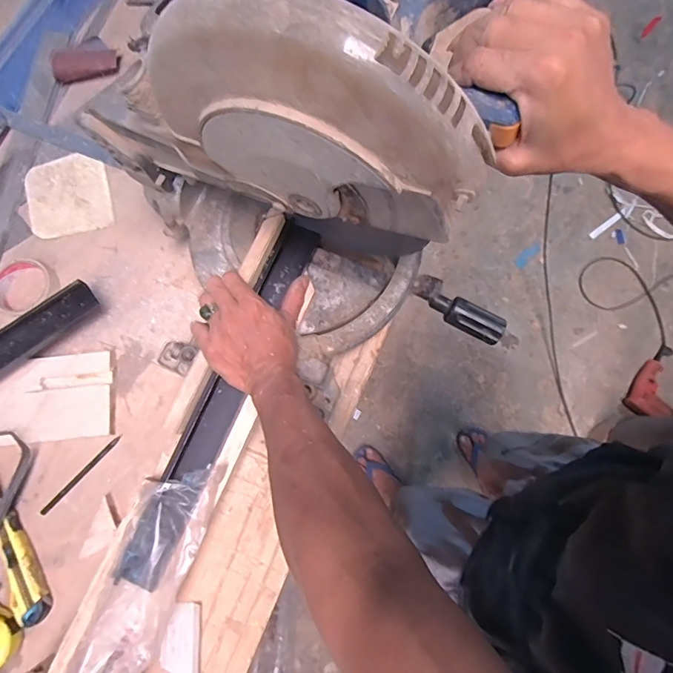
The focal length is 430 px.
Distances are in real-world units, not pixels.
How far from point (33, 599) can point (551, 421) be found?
4.285 ft

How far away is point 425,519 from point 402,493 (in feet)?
0.568

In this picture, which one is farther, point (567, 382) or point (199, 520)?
point (567, 382)

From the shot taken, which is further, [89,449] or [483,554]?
[89,449]

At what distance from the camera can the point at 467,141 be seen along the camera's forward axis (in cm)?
26.9

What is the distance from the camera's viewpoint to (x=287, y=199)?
394 mm

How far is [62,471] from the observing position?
1.926ft

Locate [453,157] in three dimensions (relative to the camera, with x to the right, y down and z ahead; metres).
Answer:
(0.074, -0.113, 0.272)

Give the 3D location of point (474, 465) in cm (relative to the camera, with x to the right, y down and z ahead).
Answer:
(41.4, 38.8, 129.4)

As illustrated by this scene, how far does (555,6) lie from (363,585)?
388mm

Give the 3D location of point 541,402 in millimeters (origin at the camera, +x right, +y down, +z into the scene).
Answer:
(630, 204, 1329)

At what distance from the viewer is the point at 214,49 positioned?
0.884 feet

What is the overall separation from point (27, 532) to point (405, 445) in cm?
98.7

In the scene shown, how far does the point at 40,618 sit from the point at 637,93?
2.151 meters

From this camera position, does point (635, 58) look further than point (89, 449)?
Yes

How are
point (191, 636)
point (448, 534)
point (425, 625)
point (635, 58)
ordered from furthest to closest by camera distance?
point (635, 58)
point (448, 534)
point (191, 636)
point (425, 625)

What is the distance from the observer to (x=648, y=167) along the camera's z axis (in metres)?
0.314

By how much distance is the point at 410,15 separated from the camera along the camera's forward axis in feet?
1.077

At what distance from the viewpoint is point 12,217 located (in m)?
0.667

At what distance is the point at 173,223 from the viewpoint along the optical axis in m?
0.569

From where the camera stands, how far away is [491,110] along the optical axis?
0.978 ft

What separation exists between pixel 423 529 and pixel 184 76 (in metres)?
0.661

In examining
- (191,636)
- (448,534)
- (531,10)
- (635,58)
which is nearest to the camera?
(531,10)
